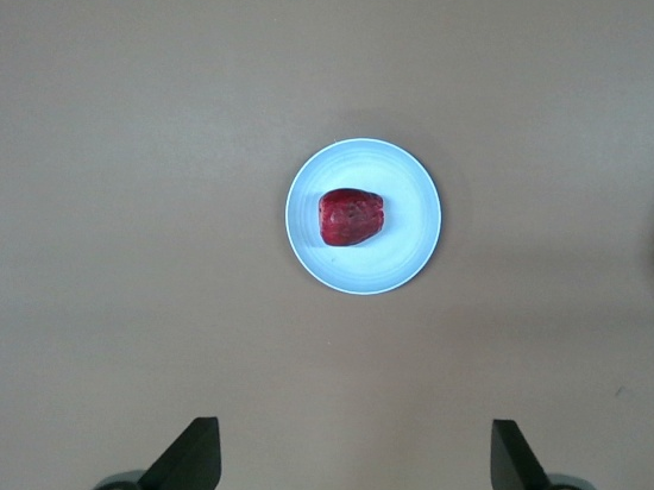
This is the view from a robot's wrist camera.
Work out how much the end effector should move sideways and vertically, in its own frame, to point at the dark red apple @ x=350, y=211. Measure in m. Left 0.031 m; up 0.101 m.
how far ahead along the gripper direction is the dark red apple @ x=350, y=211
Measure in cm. 39.3 cm.
